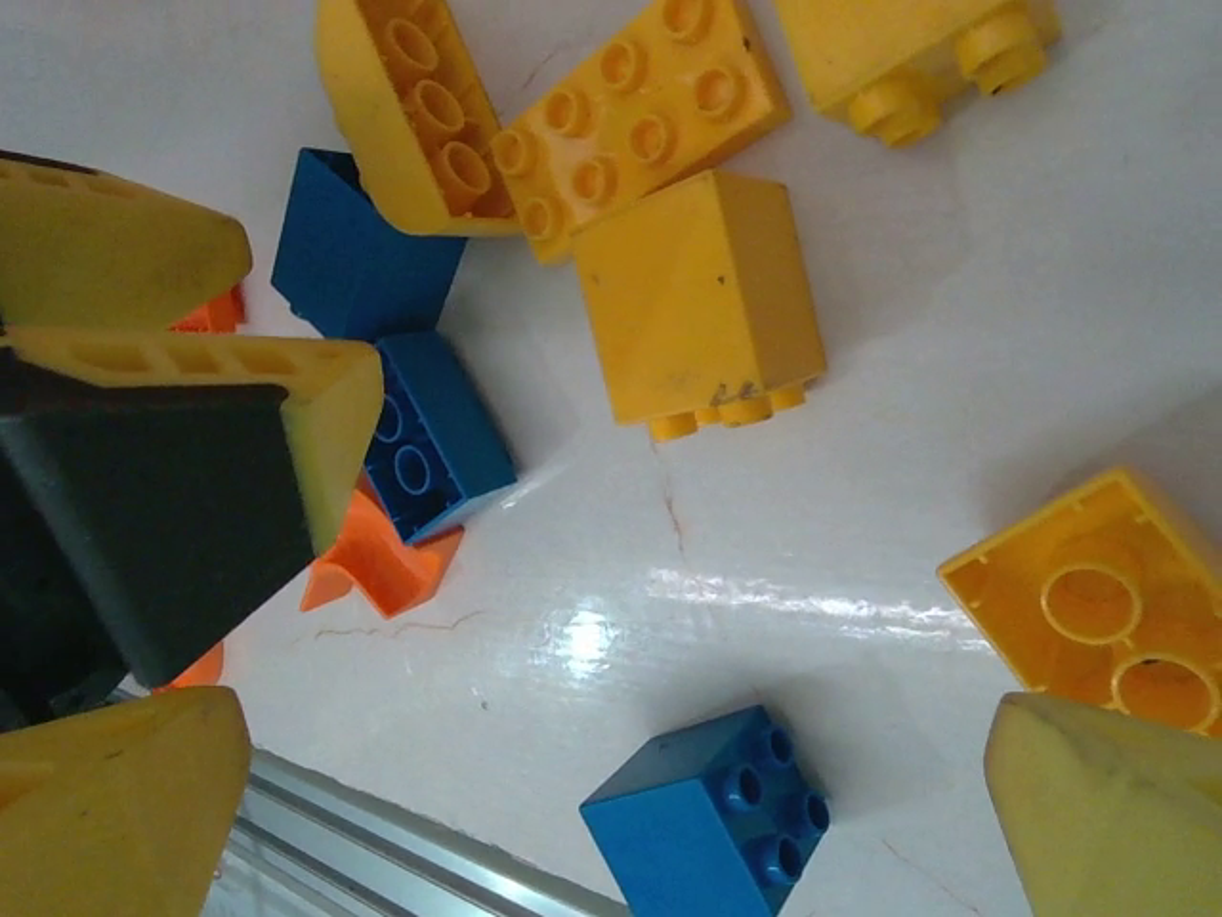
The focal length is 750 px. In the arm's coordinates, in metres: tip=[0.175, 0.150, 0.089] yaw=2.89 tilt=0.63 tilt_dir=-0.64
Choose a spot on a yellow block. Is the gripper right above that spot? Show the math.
Yellow block: pixel (694, 276)
Where the gripper would land: (829, 545)
Error right in the picture ≈ -0.016 m
Error up in the picture ≈ 0.055 m
Picture right, in the arm's axes = (cos(yaw), sin(yaw)) = (cos(2.89), sin(2.89)) = (-0.969, 0.249)
Picture up, in the arm's axes = (-sin(yaw), cos(yaw)) = (-0.249, -0.969)
Move = error right * picture right + error up * picture up = -0.016 * (-0.969, 0.249) + 0.055 * (-0.249, -0.969) = (0.002, -0.057) m
Goal = tip + move = (0.175, 0.150) + (0.002, -0.057) = (0.177, 0.093) m
Distance to move = sqrt(0.002^2 + (-0.057)^2) = 0.057 m
Lined up (within 0.02 m)? 0.057 >= 0.02, so no
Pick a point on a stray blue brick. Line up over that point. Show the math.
Stray blue brick: pixel (707, 826)
Where the gripper would land: (829, 545)
Error right in the picture ≈ -0.010 m
Error up in the picture ≈ -0.053 m
Picture right, in the arm's axes = (cos(yaw), sin(yaw)) = (cos(2.89), sin(2.89)) = (-0.969, 0.249)
Picture up, in the arm's axes = (-sin(yaw), cos(yaw)) = (-0.249, -0.969)
Move = error right * picture right + error up * picture up = -0.010 * (-0.969, 0.249) + (-0.053) * (-0.249, -0.969) = (0.023, 0.049) m
Goal = tip + move = (0.175, 0.150) + (0.023, 0.049) = (0.198, 0.199) m
Distance to move = sqrt(0.023^2 + 0.049^2) = 0.054 m
Lined up to begin with (within 0.02 m)? 0.054 >= 0.02, so no
